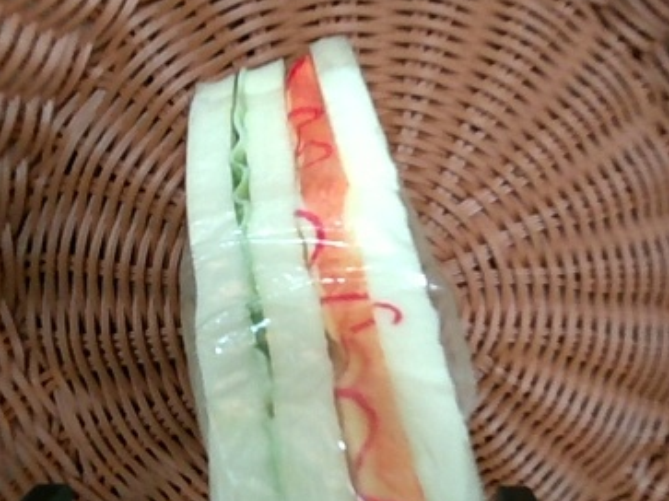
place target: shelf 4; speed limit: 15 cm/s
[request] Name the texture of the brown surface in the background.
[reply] Woven wicker
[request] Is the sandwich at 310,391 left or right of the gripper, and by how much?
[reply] Right by 0.6 centimeters
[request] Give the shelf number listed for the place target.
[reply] Shelf 4
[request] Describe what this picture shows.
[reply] A plastic-wrapped sandwich with white bread and green and orange-red fillings sits in a brown woven basket, with two dark gripper tips at the bottom edge.
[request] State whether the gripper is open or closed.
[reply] The gripper looks open, with its two dark tips far apart at the bottom edge.
